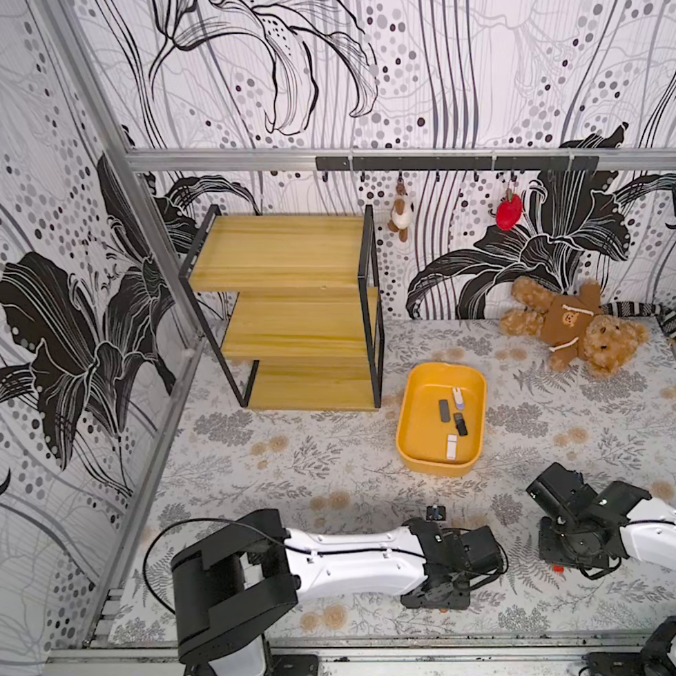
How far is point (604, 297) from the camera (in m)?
1.234
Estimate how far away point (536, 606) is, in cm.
82.3
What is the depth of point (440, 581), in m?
0.584
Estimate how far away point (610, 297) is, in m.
1.234
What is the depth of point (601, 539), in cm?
60.6
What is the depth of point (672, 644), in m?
0.647
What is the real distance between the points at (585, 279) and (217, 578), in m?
0.999
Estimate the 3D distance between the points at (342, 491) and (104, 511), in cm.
43.1
